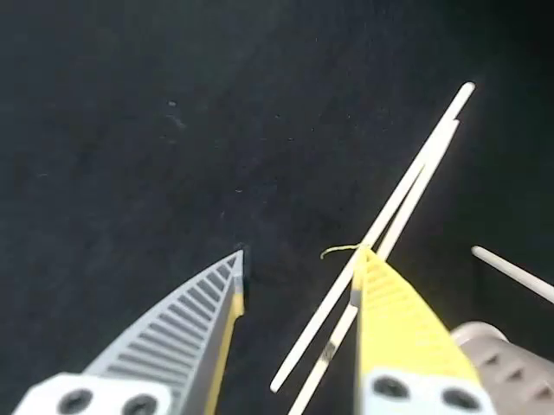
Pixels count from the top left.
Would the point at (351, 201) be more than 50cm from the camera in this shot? Nope
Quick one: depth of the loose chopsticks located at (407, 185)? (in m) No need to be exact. 0.22m
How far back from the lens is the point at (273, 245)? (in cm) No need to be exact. 21cm
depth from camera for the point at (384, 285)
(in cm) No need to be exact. 11cm
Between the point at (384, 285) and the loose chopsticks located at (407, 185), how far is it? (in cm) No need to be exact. 12cm
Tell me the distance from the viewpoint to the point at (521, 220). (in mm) 227mm
